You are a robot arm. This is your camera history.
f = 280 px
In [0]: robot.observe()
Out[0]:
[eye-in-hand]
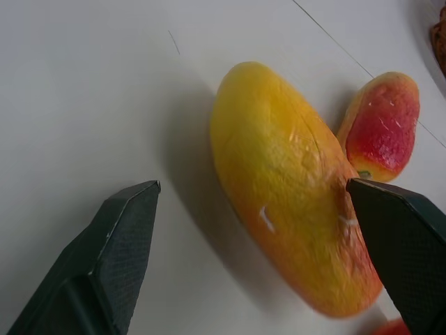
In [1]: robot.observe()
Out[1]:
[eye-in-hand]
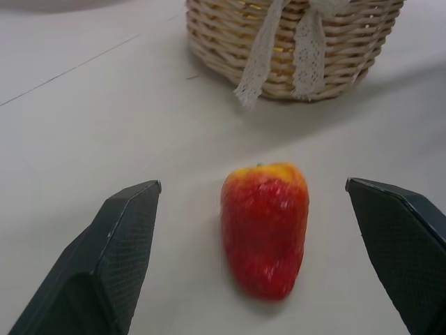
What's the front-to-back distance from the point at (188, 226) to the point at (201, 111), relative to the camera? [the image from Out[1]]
around 73 mm
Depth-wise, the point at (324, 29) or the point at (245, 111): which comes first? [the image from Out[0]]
the point at (245, 111)
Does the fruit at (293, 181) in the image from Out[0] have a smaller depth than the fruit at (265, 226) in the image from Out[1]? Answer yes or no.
yes
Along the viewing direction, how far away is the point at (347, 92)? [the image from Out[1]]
around 259 mm
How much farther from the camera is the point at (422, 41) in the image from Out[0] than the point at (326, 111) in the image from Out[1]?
76 mm
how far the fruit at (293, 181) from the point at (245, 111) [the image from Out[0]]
around 28 mm
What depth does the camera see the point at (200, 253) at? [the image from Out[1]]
around 144 mm
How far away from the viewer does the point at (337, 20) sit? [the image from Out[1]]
around 187 mm
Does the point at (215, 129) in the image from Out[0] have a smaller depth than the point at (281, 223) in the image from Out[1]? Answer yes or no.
yes
